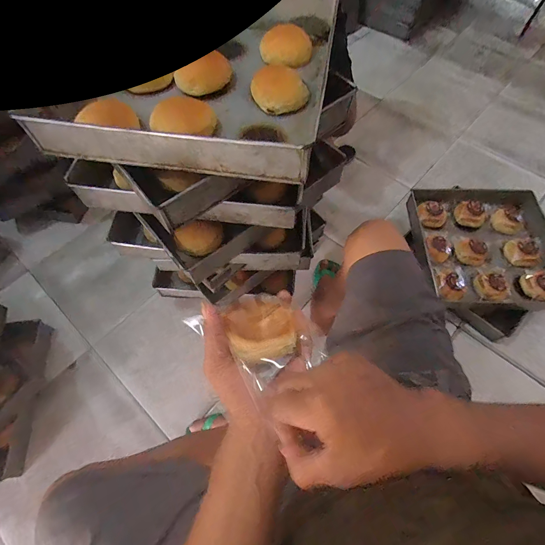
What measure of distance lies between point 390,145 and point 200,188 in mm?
1072

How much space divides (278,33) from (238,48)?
10.8cm

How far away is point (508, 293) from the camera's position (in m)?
0.886

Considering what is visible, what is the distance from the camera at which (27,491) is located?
2.520ft

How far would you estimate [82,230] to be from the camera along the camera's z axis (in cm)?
113.6

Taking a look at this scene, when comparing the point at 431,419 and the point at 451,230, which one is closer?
the point at 431,419

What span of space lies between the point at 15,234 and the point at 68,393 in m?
0.654

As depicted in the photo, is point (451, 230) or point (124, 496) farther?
point (451, 230)

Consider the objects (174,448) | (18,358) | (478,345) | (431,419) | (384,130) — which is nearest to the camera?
(431,419)

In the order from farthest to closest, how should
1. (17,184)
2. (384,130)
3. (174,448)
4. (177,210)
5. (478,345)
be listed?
(384,130)
(17,184)
(478,345)
(174,448)
(177,210)

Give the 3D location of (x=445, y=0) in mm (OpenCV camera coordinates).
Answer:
(766, -1206, 1381)

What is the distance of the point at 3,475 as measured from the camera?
2.437ft

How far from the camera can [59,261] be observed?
1075mm

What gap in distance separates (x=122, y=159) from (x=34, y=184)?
914 mm

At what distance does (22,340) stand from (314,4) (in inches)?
41.07

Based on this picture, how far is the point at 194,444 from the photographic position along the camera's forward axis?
0.517 meters

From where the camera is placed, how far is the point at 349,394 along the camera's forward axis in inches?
9.17

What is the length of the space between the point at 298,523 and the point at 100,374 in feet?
2.552

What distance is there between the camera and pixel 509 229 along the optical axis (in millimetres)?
980

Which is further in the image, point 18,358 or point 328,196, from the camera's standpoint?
point 328,196

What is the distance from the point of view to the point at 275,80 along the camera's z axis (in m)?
0.490

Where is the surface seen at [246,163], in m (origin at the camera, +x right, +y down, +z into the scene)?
(-0.035, -0.146, 0.419)

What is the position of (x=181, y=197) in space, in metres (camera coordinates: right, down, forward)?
(-0.132, -0.109, 0.454)
